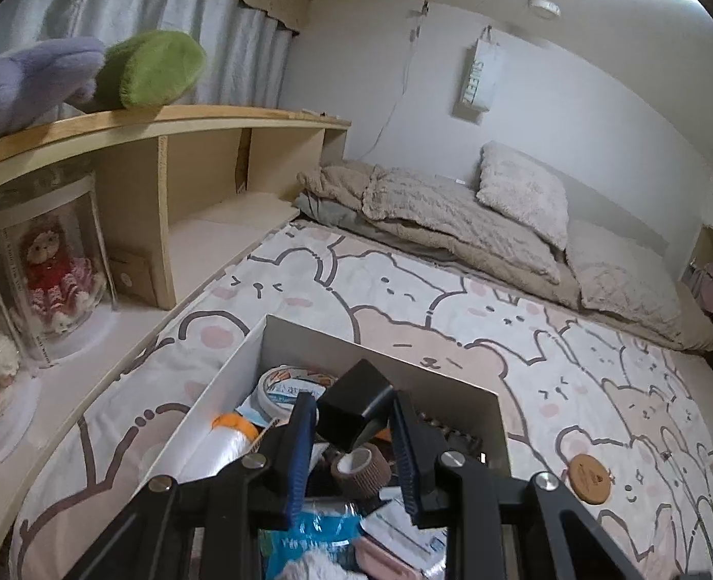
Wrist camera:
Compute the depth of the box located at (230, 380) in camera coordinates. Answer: ~249mm
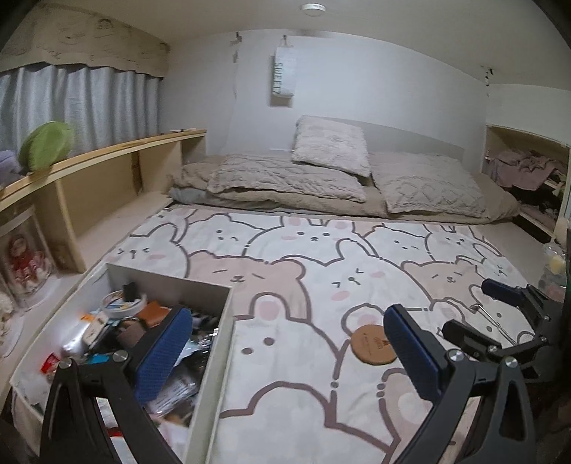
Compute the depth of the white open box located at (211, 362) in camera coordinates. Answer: ~210mm
